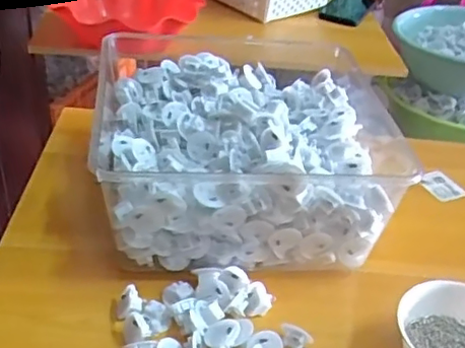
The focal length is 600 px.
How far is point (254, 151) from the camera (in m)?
0.613
